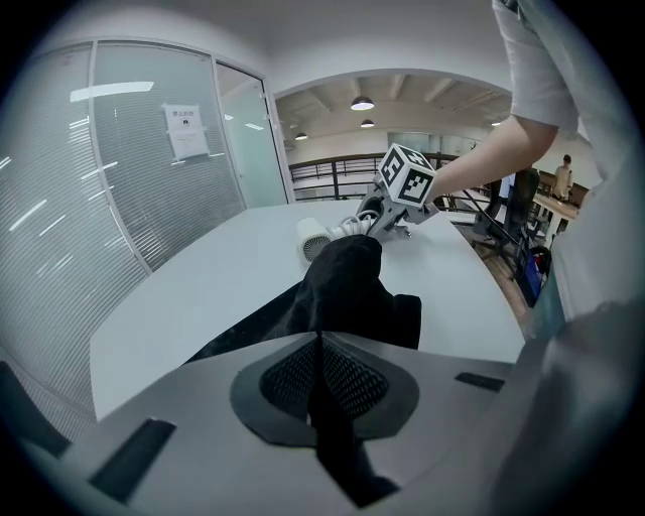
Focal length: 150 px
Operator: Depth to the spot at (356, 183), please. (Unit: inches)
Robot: 103.0 inches.
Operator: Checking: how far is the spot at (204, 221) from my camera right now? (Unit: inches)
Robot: 39.6 inches.
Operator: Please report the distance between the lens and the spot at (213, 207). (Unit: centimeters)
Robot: 106.3 centimeters.
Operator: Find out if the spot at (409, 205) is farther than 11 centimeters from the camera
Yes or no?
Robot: Yes.
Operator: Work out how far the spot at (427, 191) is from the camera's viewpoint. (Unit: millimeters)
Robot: 213 millimeters.
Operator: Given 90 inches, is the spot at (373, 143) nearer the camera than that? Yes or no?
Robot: No.
